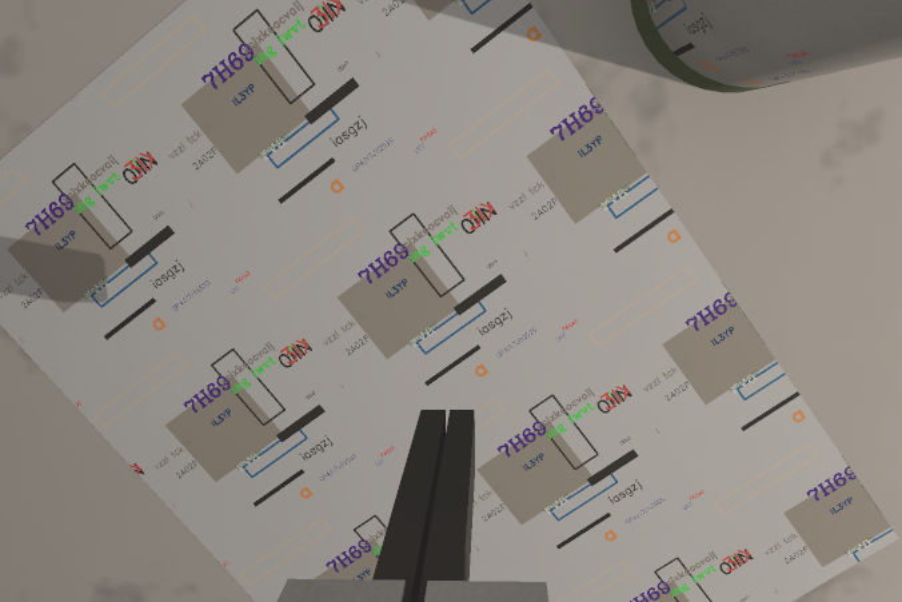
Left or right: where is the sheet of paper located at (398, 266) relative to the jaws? Confirmed: left.
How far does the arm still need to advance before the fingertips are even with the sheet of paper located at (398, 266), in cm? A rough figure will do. 6 centimetres ahead.
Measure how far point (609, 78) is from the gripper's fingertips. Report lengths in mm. The fingertips are 119 millimetres from point (609, 78).
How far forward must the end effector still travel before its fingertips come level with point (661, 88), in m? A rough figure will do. That'd be 0.06 metres.
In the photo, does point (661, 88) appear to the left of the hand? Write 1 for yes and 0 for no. 0
